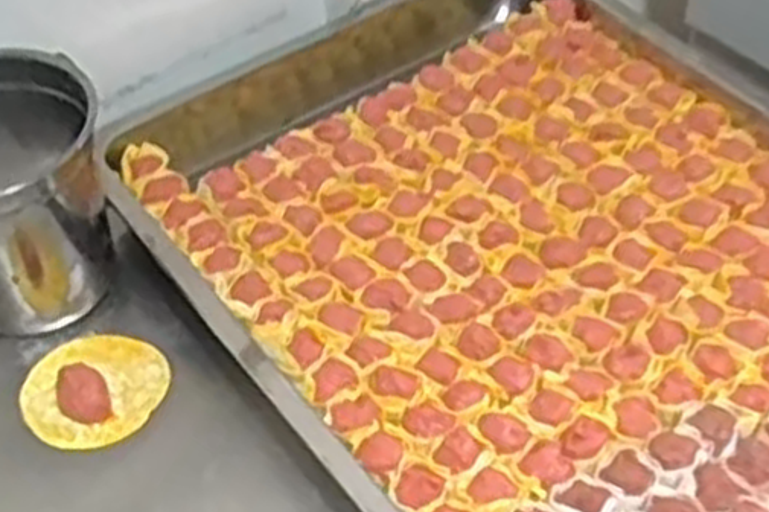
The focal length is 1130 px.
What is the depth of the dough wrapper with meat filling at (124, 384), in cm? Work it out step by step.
Opposite edges: (19, 390), (169, 390)
True size ≈ 9.1 cm
Apparent size = 169 − 19 = 150 px
Distance = focal length × true size / apparent size = 1130 × 9.1 / 150 = 68.6 cm
